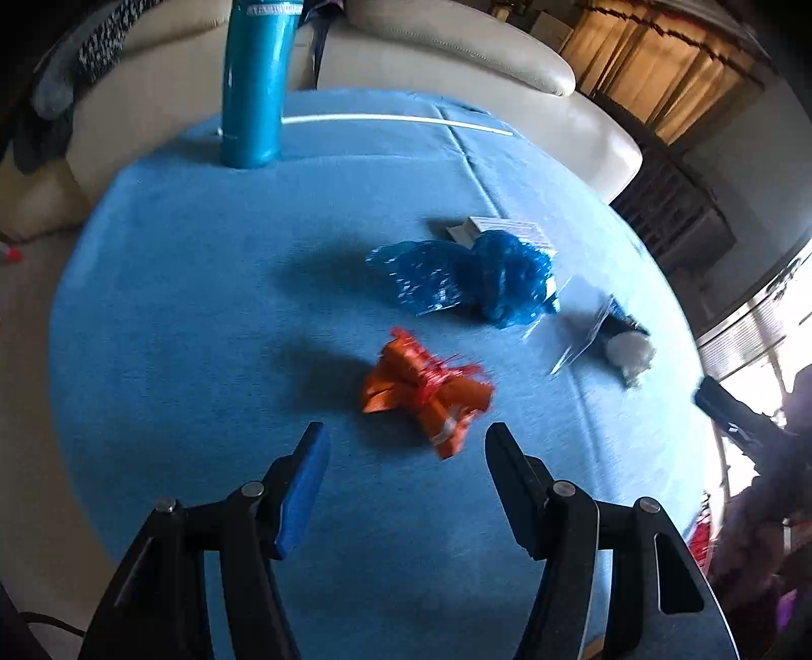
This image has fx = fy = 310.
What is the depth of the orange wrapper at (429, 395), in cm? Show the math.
Actual size ≈ 6.2 cm
Opposite edges: (374, 367), (473, 418)
Size in the image = √((473 − 374)² + (418 − 367)²) = 111 px
Distance = focal length × actual size / size in the image = 310 × 6.2 / 111 = 17.3 cm
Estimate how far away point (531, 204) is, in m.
0.361
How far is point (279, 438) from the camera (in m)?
0.148
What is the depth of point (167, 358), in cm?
14.3
